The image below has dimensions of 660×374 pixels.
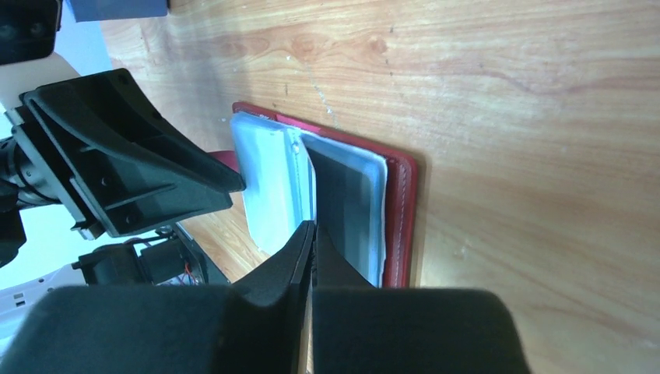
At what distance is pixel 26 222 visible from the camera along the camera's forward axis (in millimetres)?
664

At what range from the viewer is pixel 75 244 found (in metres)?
0.73

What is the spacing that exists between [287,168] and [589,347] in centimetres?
14.8

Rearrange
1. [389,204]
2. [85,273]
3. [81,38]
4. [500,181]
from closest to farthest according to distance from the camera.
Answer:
[500,181], [389,204], [85,273], [81,38]

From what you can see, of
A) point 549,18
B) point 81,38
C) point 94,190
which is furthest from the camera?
point 81,38

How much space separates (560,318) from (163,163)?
0.699 feet

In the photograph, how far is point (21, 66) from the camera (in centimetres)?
20.2

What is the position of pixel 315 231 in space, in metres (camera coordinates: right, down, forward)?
(-0.004, 0.017, 0.128)

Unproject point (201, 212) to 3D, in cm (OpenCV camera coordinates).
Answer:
(-8.4, 1.8, 22.2)

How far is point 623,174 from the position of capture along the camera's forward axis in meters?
0.08

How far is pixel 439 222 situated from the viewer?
0.13 metres

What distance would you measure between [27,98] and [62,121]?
0.069 ft

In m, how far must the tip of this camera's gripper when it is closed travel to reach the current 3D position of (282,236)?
0.07

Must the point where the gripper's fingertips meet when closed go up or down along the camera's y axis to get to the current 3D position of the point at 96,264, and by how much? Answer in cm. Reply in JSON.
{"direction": "down", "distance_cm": 9.1}

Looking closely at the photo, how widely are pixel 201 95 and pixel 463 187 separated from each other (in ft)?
0.83

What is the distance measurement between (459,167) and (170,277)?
1.755 ft

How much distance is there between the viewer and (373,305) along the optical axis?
0.104 ft

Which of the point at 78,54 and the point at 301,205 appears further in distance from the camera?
the point at 78,54

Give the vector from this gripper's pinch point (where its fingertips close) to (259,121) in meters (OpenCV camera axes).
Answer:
(-0.035, -0.058, 0.056)

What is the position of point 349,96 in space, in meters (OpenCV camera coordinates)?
(0.010, -0.039, 0.146)

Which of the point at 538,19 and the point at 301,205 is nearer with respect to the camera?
the point at 538,19

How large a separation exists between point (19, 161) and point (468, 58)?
278mm

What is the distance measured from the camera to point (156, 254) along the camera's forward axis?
20.46 inches

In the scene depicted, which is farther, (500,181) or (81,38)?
(81,38)

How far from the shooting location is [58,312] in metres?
0.03

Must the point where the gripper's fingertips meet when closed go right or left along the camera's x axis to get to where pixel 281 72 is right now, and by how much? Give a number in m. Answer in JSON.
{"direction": "left", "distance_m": 0.019}

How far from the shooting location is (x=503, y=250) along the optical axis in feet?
0.36
